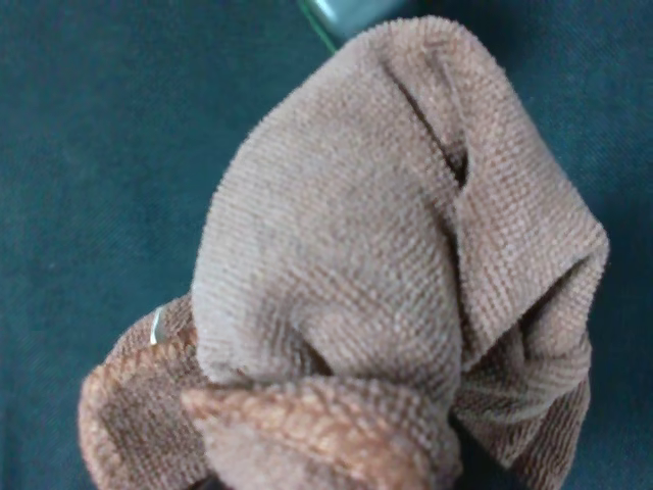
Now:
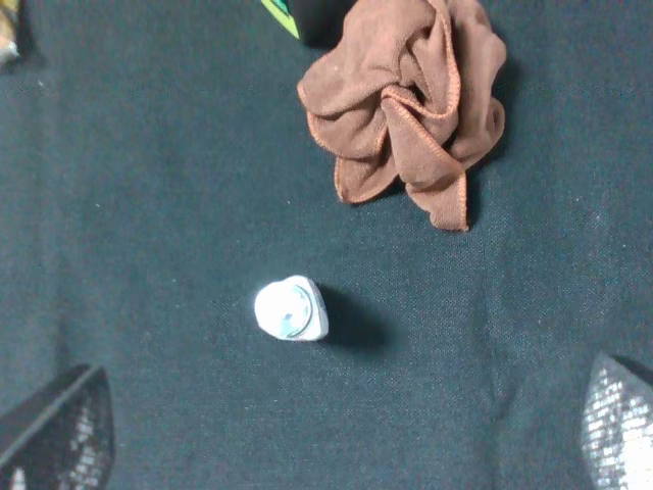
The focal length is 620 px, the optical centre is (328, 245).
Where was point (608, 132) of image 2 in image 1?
out of view
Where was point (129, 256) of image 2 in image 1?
[94, 337]
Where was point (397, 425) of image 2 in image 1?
out of view
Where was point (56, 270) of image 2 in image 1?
[0, 343]
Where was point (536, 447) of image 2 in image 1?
out of view
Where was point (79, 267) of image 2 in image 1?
[29, 344]
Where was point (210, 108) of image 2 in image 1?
[210, 150]
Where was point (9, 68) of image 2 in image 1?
out of view
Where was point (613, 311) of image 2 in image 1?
out of view
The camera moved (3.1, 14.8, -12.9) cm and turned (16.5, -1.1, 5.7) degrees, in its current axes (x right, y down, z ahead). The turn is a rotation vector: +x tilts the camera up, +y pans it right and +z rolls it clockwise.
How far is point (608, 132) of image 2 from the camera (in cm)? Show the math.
In image 1: out of view, so can't triangulate
Estimated depth: about 42.7 cm
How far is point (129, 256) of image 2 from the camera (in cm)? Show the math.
In image 1: (94, 337)
Lens distortion: small
With the camera's turn undone = (94, 337) rotated by (-16.5, 1.1, -5.7) degrees = (106, 557)
Parallax in y = 557 - 256 = 301 px
Pixels from centre = 557 - 245 = 312 px
Depth = (focal length * move down - pixels from centre * move ahead) / parallax = (620 * 14.8 - 312 * (-12.9)) / 301 = (9176 - (-4024.8)) / 301 = 13200.8 / 301 = 43.9 cm
